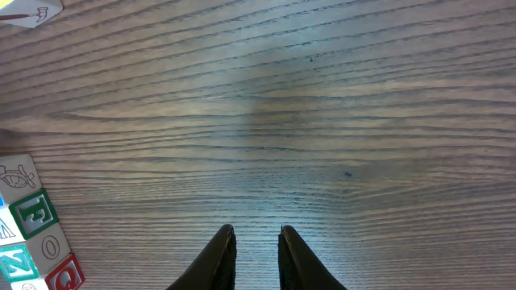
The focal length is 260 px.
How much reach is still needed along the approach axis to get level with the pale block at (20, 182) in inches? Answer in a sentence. The remaining forward travel before the fingers are even with the pale block at (20, 182) is 3.7 in.
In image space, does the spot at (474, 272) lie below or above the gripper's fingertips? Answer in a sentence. The spot at (474, 272) appears below the gripper's fingertips in the image.
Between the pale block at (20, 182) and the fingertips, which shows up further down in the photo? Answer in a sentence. In the photo, the fingertips appear further down.
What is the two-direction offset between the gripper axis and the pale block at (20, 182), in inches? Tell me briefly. You'd move 7.0 in to the left and 1.5 in down.
